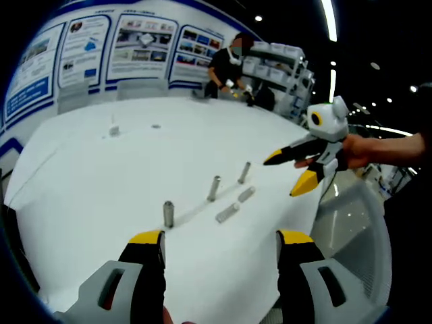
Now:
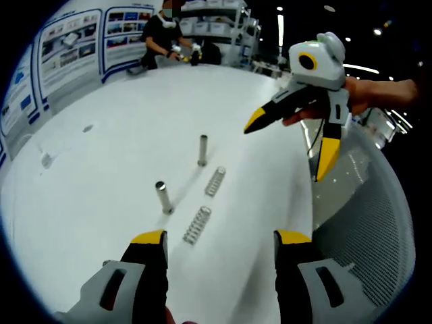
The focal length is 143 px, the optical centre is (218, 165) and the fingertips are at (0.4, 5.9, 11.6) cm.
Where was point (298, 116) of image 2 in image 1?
[306, 161]
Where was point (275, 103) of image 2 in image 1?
[291, 148]
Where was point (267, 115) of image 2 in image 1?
[282, 155]
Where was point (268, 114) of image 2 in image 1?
[284, 154]
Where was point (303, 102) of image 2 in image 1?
[313, 152]
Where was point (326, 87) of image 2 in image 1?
[327, 139]
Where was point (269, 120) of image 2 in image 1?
[283, 159]
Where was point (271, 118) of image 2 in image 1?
[285, 158]
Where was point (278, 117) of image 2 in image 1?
[290, 159]
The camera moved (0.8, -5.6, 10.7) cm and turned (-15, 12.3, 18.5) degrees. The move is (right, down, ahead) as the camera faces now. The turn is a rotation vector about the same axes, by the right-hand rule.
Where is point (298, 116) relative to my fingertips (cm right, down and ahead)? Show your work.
Same point in image 1: (306, 161)
Lens distortion: too large to triangulate
Estimated depth ≈ 19.7 cm
Right of the camera ≈ 12.9 cm
Down from the camera ≈ -7.9 cm
From the fingertips = (right, down, depth) - fingertips = (12.9, -7.9, 19.7) - (0.4, 5.9, 11.6) = (12.5, -13.8, 8.1) cm
Would the fingertips close on that exact spot? no
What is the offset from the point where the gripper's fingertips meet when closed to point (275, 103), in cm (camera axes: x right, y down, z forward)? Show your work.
Same point in image 1: (291, 148)
Lens distortion: too large to triangulate
Estimated depth ≈ 19.1 cm
Right of the camera ≈ 8.7 cm
Down from the camera ≈ -9.4 cm
From the fingertips = (right, down, depth) - fingertips = (8.7, -9.4, 19.1) - (0.4, 5.9, 11.6) = (8.3, -15.3, 7.5) cm
Would the fingertips close on that exact spot? no
